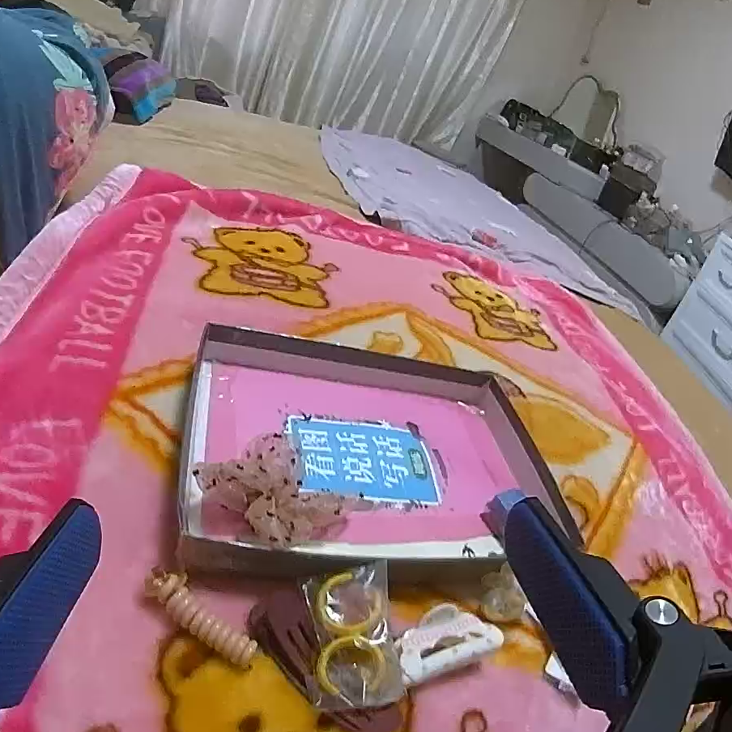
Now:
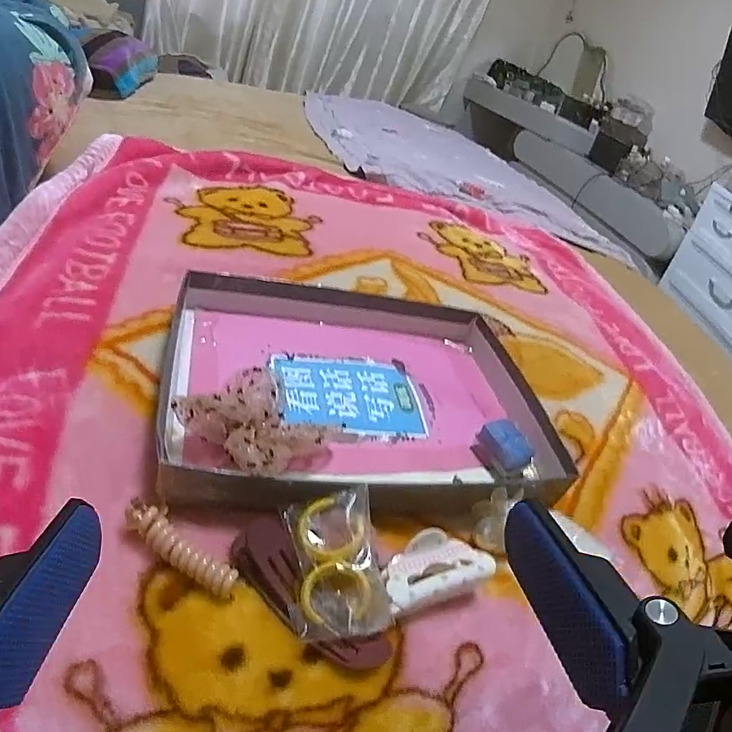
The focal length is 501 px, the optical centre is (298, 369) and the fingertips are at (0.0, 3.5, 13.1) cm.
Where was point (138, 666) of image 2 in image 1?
out of view
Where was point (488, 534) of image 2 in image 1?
[496, 604]
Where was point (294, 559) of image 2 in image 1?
[312, 633]
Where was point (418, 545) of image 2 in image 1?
[431, 619]
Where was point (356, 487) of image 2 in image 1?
[375, 562]
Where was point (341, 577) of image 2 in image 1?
[357, 651]
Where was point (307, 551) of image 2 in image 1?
[325, 625]
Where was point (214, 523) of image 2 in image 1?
[233, 591]
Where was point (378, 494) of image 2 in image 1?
[395, 568]
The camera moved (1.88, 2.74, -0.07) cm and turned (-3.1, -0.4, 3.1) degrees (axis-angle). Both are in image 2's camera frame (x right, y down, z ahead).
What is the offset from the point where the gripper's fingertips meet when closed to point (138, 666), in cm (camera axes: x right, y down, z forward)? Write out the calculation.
In image 1: out of view, so can't triangulate
Depth by eye ≈ 20.2 cm
Right of the camera ≈ -7.8 cm
Down from the camera ≈ 14.4 cm
Offset = (right, down, depth) - fingertips = (-7.8, 14.4, 20.2) - (0.0, 3.5, 13.1) = (-7.8, 10.9, 7.1) cm
Between the fingers? no
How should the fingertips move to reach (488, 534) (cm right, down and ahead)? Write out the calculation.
In image 1: (496, 604)
Lens distortion: too large to triangulate
Depth by eye ≈ 30.8 cm
Right of the camera ≈ 12.9 cm
Down from the camera ≈ 11.1 cm
Offset = (right, down, depth) - fingertips = (12.9, 11.1, 30.8) - (0.0, 3.5, 13.1) = (12.9, 7.6, 17.7) cm
Between the fingers? no
